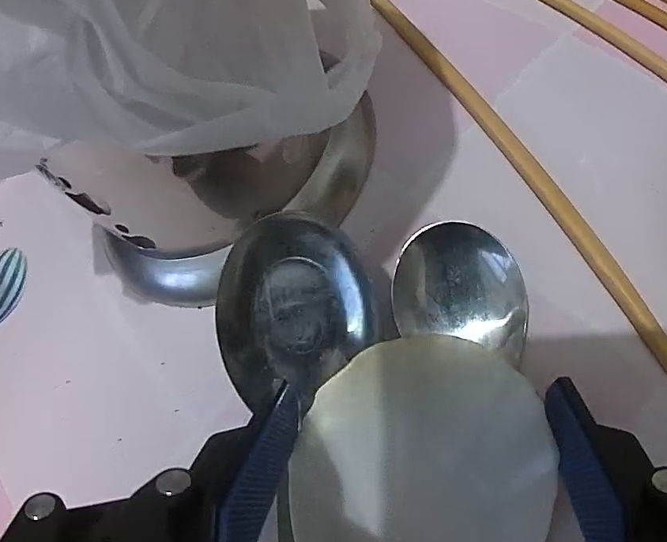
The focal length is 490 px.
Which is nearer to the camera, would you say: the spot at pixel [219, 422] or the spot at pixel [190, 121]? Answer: spot at pixel [190, 121]
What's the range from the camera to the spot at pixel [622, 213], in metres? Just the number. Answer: 0.132
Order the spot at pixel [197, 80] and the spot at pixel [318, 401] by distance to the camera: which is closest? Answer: spot at pixel [197, 80]
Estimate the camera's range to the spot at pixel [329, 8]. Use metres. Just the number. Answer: 0.106
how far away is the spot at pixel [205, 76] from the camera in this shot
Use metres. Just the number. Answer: 0.075
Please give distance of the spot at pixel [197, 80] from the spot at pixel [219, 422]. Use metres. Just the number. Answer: 0.105
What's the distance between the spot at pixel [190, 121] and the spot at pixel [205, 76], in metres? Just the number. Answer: 0.008
